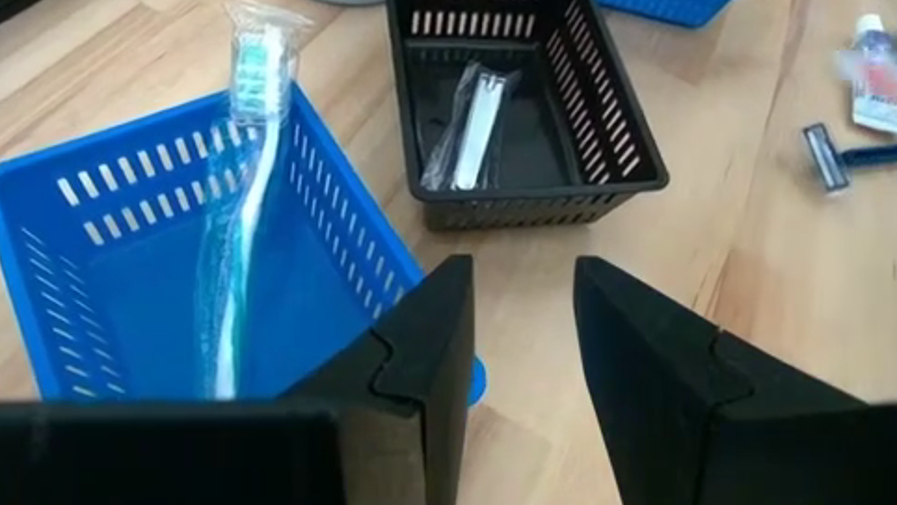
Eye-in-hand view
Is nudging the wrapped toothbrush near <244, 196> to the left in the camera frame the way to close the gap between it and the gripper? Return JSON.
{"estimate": "no"}
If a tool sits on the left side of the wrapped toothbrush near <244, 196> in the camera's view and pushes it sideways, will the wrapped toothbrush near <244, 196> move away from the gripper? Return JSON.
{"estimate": "no"}
